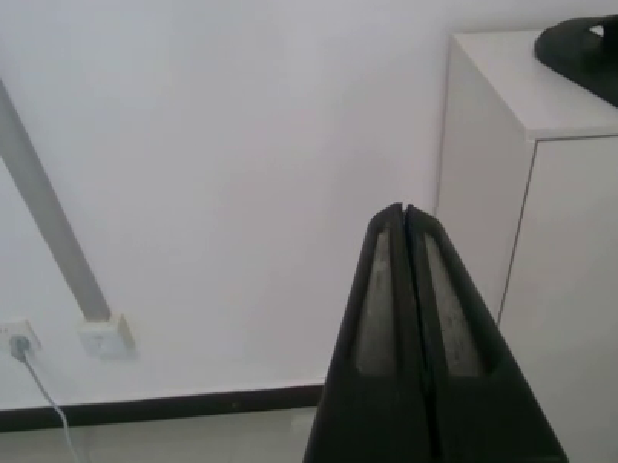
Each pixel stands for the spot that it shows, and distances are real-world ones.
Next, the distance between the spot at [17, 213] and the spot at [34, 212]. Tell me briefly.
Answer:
Somewhere around 39 millimeters.
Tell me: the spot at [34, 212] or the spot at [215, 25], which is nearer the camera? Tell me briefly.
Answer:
It's the spot at [215, 25].
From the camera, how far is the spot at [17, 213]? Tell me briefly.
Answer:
The camera is 759 millimeters from the spot at [17, 213].
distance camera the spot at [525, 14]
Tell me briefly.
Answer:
Depth: 602 millimeters.
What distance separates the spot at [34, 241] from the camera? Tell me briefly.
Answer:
It's 787 millimeters away.
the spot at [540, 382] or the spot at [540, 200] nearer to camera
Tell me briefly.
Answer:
Should be the spot at [540, 200].
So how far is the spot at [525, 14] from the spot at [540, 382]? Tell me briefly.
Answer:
It's about 456 millimeters.
